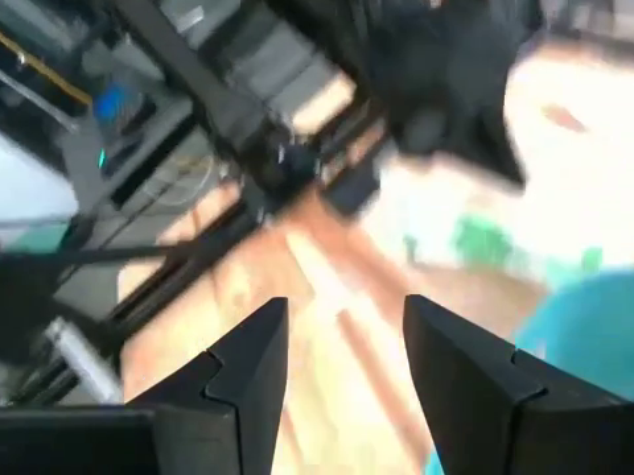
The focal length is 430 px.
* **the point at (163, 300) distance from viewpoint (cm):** 64
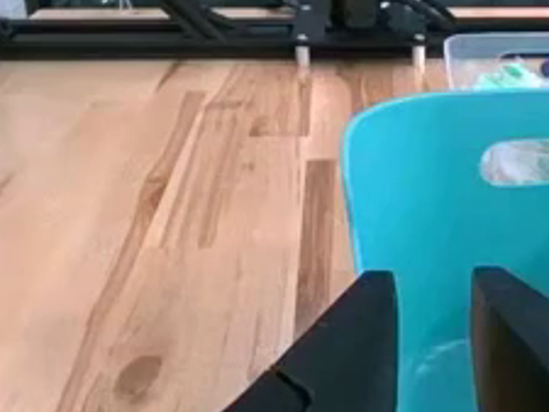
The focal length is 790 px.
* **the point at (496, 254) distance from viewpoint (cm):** 33
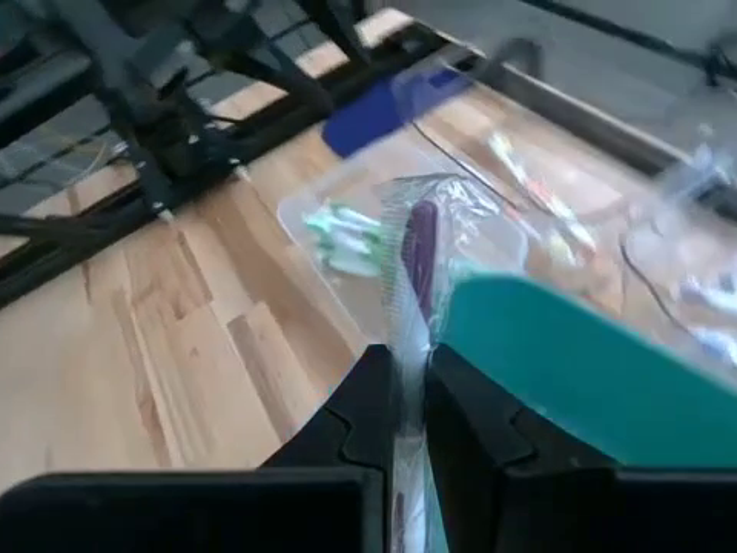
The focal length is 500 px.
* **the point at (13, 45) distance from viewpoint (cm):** 90
